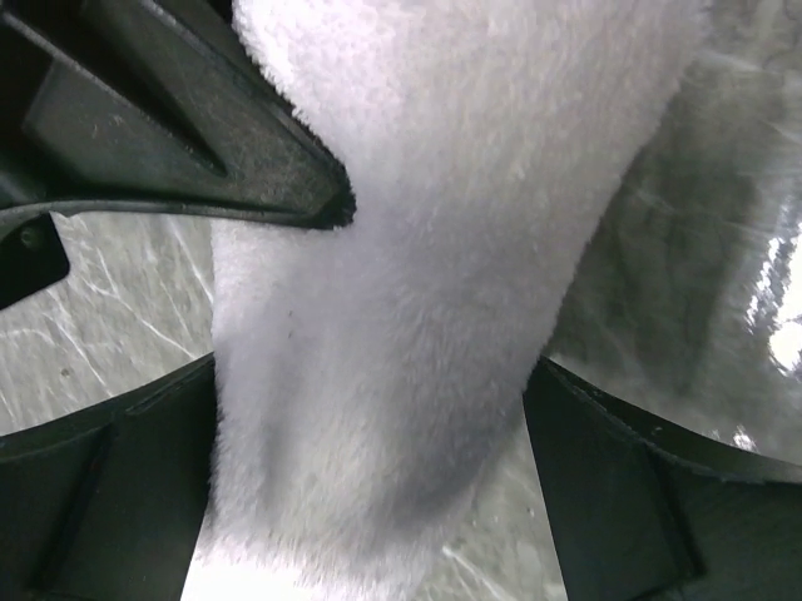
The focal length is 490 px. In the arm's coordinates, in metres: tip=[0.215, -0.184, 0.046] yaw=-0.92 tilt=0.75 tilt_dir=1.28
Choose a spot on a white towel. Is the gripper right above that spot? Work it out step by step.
White towel: pixel (380, 341)
Where the gripper would land: (379, 361)
Gap right in the picture: about 0.019 m
Gap up in the picture: about 0.020 m
Picture right, in the arm's axes = (cos(yaw), sin(yaw)) = (cos(-0.92), sin(-0.92)) = (0.606, -0.796)
Picture up, in the arm's axes = (-sin(yaw), cos(yaw)) = (0.796, 0.606)
Move = gap right * picture right + gap up * picture up = 0.019 * (0.606, -0.796) + 0.020 * (0.796, 0.606) = (0.027, -0.003) m
Target = tip + move = (0.215, -0.184) + (0.027, -0.003) = (0.242, -0.187) m
Length of the move = sqrt(0.027^2 + (-0.003)^2) = 0.027 m
Lined up (within 0.02 m)? 0.027 >= 0.02, so no
